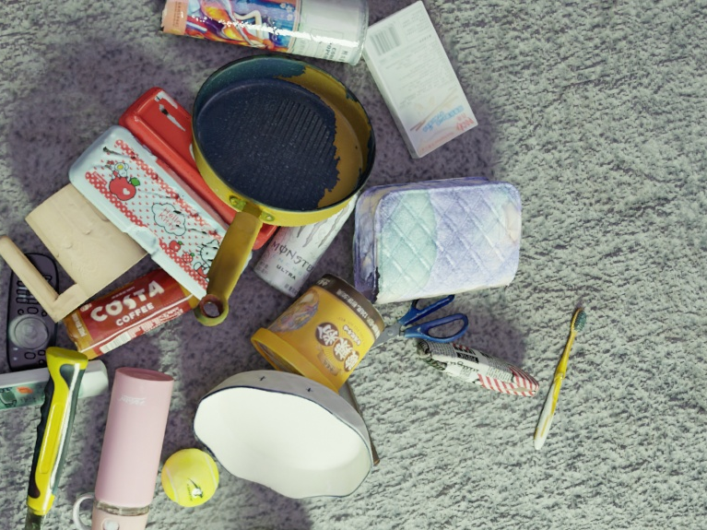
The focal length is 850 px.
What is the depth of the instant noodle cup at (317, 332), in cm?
95.6
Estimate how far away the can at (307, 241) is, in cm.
95.7
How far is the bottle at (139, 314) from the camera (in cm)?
92.7
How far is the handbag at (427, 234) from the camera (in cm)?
97.5
